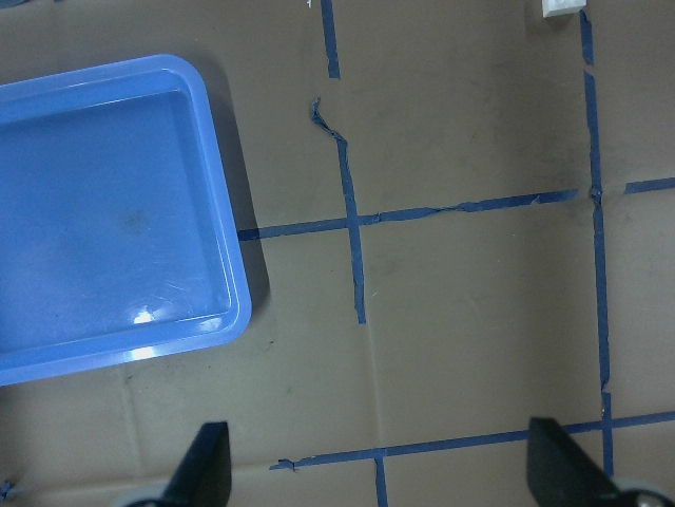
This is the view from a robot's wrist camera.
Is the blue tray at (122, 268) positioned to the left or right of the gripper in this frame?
left

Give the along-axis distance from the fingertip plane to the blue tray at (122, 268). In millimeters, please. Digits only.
317

